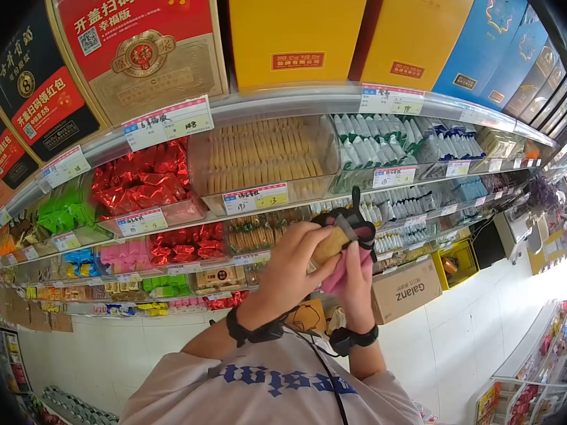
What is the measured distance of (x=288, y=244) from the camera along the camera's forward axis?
0.908ft

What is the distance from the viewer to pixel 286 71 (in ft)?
0.61

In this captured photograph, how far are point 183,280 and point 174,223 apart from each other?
0.53 m

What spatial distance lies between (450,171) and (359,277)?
14.51 inches

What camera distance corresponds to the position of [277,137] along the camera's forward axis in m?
0.47

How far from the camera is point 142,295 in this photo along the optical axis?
0.81 metres

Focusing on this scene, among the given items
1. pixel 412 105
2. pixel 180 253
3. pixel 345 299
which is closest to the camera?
pixel 412 105

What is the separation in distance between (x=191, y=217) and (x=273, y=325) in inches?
9.67

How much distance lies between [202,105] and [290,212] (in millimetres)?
540

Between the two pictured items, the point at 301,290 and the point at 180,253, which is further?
the point at 180,253

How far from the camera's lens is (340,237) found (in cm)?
29.8

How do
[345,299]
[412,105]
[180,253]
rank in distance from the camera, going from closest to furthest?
[412,105], [345,299], [180,253]

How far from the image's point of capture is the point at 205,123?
0.21 meters

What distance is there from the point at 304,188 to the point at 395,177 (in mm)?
184

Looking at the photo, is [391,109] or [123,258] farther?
[123,258]

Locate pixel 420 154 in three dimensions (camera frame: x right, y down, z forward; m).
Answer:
(0.338, -0.146, 0.451)

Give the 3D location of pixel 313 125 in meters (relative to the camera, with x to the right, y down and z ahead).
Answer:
(0.067, -0.203, 0.477)

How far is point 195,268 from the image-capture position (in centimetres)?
58.7

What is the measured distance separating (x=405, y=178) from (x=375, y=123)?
0.13 m

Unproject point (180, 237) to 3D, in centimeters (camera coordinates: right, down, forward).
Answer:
(-29.9, 7.0, 57.9)

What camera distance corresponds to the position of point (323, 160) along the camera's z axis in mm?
441

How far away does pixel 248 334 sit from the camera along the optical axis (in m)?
0.31
